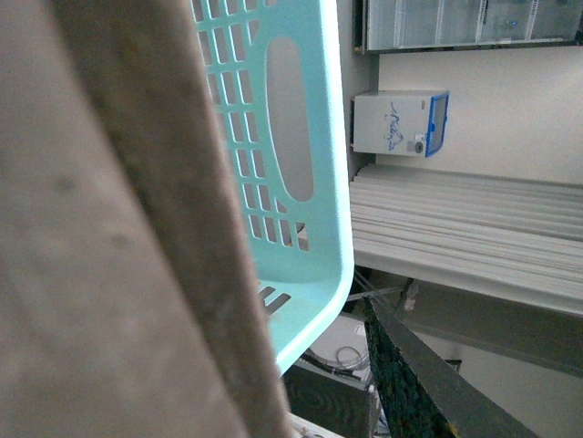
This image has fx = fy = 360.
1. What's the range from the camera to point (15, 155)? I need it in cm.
7 cm
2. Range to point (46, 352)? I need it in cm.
8 cm
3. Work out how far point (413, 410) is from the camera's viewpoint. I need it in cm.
7 cm
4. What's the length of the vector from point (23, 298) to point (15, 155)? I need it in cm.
3 cm
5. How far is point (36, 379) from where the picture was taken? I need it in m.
0.08 m
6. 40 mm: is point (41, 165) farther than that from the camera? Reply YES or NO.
YES
